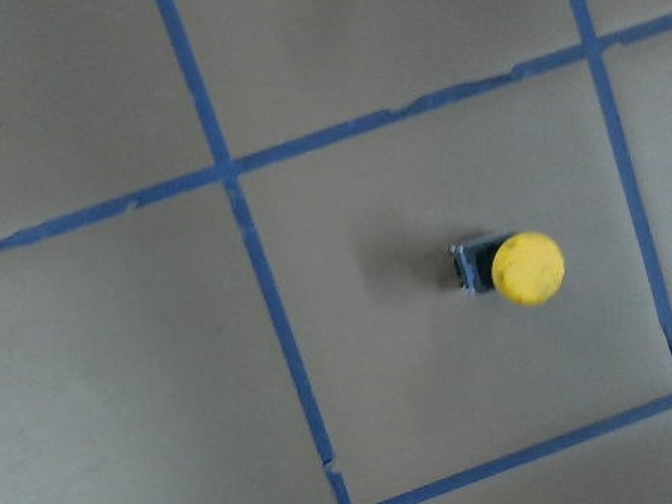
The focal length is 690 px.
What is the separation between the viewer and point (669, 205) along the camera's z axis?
46.6 cm

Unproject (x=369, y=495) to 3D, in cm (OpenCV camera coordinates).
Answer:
(2.2, 16.0, 45.0)

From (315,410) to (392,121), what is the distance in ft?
0.616

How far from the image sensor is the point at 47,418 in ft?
1.362

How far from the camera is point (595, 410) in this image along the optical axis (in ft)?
1.538

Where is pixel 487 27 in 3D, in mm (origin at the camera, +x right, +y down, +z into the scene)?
(92, -137, 440)

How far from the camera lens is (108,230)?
16.27 inches

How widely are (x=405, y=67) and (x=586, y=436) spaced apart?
0.880 feet

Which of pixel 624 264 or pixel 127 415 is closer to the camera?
pixel 127 415

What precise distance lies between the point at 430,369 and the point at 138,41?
0.270 meters

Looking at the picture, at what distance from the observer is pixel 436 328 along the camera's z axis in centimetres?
44.9

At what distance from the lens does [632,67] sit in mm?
456

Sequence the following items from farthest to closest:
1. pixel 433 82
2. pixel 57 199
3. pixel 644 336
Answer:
pixel 644 336
pixel 433 82
pixel 57 199

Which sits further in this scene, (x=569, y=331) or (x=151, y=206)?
(x=569, y=331)

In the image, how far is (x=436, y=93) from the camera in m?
0.438

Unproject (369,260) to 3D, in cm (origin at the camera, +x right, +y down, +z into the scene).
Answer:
(2.1, 0.5, 43.9)

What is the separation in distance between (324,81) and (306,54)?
0.019 meters

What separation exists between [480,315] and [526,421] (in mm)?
79

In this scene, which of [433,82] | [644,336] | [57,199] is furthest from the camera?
[644,336]

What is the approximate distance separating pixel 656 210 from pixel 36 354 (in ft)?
1.322

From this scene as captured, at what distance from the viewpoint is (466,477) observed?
1.502 feet

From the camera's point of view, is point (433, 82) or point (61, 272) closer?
point (61, 272)

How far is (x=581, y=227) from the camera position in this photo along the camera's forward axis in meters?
0.458
